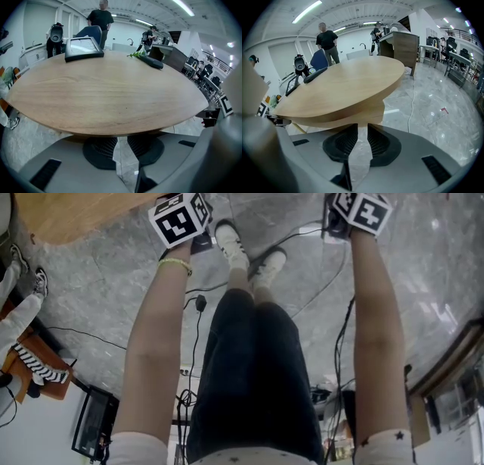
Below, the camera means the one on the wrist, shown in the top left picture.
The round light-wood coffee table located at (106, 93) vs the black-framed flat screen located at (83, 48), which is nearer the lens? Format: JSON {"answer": "round light-wood coffee table"}
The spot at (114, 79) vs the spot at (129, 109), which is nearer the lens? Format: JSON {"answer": "spot at (129, 109)"}
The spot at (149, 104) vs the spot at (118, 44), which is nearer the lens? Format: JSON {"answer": "spot at (149, 104)"}
